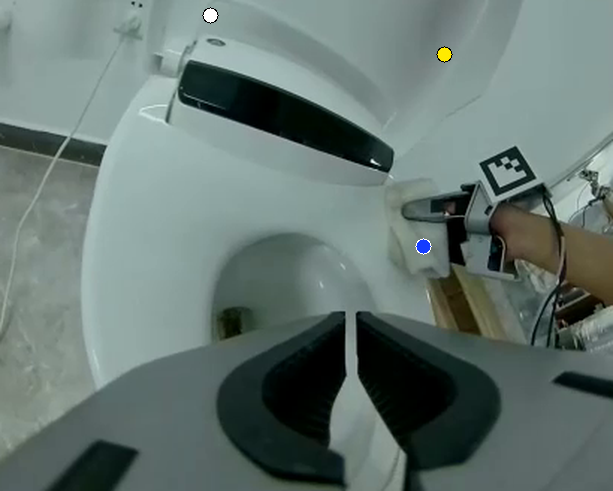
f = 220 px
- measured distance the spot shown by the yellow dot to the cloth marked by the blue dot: 31.3 cm
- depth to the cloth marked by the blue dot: 29.3 cm
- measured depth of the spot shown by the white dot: 15.1 cm
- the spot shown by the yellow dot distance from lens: 23.2 cm
